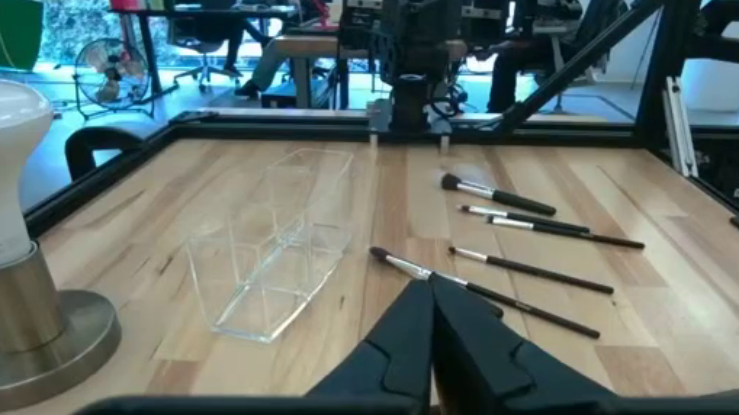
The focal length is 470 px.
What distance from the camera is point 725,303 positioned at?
1.157 feet

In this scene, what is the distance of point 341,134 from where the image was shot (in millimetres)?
724

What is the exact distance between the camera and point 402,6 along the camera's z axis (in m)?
0.52

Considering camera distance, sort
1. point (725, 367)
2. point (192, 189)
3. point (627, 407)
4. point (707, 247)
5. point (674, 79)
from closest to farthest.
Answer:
point (627, 407) < point (725, 367) < point (707, 247) < point (192, 189) < point (674, 79)

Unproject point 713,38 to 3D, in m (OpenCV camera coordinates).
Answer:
(0.486, -0.239, 0.645)

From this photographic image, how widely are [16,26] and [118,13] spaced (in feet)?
2.27

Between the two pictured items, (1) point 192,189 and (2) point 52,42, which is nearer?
(1) point 192,189

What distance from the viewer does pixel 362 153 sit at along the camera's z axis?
2.203 feet

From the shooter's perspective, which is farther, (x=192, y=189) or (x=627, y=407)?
(x=192, y=189)

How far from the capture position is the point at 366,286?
15.05 inches

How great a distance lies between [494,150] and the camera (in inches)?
26.82

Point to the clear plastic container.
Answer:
(278,253)

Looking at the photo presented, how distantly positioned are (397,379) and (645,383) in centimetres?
29.4

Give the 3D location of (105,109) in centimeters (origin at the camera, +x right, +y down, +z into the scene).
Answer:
(-203.8, -75.5, 372.2)

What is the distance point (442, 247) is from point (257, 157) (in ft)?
1.09

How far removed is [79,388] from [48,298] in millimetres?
60

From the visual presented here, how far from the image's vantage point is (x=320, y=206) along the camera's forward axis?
52.0 centimetres

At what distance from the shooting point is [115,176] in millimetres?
587
